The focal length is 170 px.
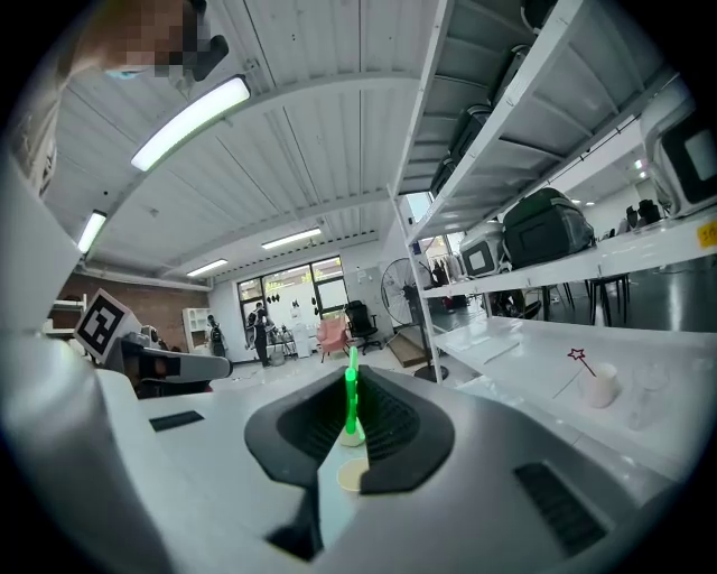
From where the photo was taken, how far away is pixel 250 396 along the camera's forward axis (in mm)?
1975

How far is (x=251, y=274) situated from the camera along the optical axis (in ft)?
14.842

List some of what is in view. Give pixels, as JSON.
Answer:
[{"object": "green stick", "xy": [350, 394]}, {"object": "cup", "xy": [353, 474]}]

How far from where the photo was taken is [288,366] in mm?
3504

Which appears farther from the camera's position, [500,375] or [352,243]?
[352,243]

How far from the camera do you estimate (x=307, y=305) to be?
14.993 feet

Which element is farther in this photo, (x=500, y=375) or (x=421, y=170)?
(x=421, y=170)

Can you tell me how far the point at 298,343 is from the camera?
4090mm

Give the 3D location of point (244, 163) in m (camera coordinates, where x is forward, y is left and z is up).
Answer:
(1.506, 1.330, 1.422)

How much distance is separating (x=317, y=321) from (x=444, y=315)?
333.2 centimetres

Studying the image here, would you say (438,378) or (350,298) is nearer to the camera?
(438,378)

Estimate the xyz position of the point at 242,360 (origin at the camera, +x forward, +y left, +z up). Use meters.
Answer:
(4.216, 3.448, -2.254)

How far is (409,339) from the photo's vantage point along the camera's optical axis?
3008mm

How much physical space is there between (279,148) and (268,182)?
0.574 meters

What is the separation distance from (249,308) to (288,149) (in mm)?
4465

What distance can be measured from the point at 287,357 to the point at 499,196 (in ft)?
16.700

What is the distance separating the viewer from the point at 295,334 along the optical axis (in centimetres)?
411.9

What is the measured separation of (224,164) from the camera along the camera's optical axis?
1396mm
